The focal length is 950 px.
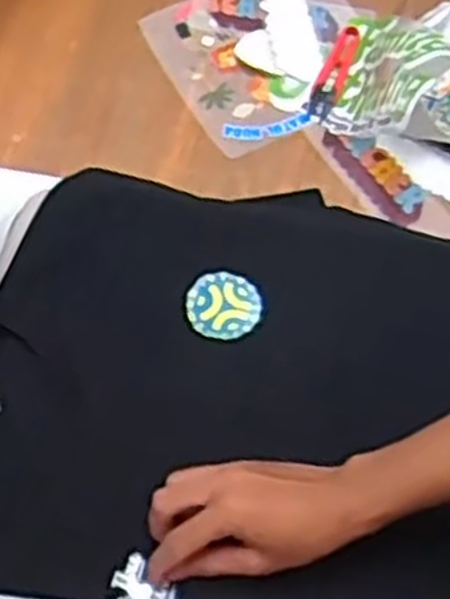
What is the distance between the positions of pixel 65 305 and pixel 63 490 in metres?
0.137

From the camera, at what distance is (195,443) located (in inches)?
28.04

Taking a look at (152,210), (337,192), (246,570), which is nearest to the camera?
(246,570)

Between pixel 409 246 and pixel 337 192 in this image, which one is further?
pixel 337 192

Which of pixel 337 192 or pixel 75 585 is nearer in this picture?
pixel 75 585

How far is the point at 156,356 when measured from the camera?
0.729m

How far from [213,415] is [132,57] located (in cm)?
43.9

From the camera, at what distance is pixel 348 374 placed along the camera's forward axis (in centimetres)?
72.0

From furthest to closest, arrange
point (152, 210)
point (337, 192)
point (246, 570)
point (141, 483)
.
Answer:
point (337, 192)
point (152, 210)
point (141, 483)
point (246, 570)

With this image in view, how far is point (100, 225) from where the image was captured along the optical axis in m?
0.750

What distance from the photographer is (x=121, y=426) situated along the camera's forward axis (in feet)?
2.341

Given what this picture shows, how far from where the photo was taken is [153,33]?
961 mm

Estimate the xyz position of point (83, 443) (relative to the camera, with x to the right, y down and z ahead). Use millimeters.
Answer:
(-102, 104, 705)

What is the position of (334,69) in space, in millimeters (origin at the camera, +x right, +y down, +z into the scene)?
(112, -236, 961)

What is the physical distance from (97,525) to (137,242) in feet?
0.703

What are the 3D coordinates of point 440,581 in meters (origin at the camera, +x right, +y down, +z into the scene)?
(0.146, 0.191, 0.639)

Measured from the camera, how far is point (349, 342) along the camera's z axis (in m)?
0.723

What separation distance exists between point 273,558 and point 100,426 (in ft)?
0.560

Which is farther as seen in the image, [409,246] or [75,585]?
[409,246]

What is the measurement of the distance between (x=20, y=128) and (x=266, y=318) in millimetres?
371

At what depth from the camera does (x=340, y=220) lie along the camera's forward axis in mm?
788

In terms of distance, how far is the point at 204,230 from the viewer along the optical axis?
2.501 ft

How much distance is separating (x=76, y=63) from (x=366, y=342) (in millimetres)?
463
